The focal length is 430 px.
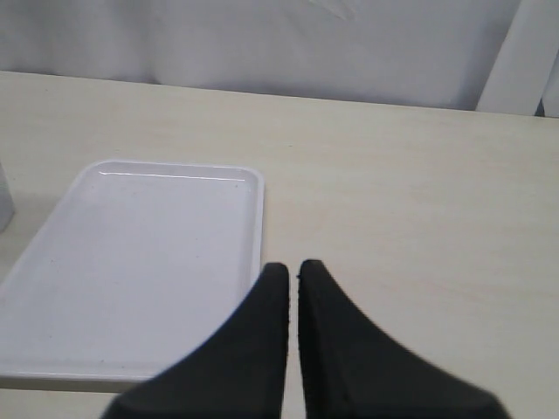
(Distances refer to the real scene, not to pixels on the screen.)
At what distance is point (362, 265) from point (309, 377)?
31.9 cm

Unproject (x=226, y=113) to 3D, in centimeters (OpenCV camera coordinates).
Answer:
(-7.9, -11.9, 65.5)

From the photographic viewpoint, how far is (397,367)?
0.213 feet

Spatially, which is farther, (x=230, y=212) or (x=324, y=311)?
(x=230, y=212)

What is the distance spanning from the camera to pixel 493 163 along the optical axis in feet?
1.915

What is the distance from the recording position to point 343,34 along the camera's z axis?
26.67 inches

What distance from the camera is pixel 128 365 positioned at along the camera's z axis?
0.306 metres

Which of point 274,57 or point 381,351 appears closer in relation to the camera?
point 381,351

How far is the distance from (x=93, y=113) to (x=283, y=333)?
2.023 feet

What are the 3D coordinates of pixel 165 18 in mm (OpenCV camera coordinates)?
(-174, -268, 670)

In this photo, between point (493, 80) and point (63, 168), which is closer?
point (63, 168)

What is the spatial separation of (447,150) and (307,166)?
0.210 meters

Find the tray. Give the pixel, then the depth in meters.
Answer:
(141,263), 0.386 meters

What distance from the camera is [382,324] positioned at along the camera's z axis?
0.350m

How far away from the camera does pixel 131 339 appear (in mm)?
323

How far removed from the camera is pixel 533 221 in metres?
0.481

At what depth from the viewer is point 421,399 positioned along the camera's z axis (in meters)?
0.054

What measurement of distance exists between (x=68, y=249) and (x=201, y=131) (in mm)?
262
